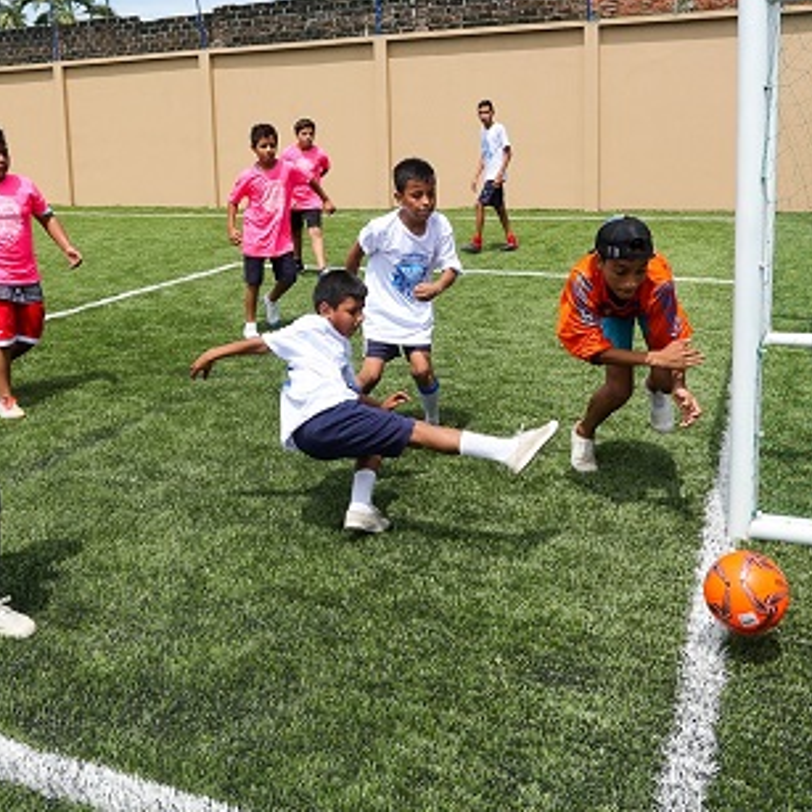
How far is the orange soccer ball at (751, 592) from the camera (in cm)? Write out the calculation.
Endpoints: (702, 592), (790, 592)
Actual size ≈ 26.8 cm
Size in pixels = 790 − 702 = 88 px
Focal length ≈ 950 px
Distance from the camera = focal length × actual size / size in pixels = 950 × 26.8 / 88 = 289.3 cm
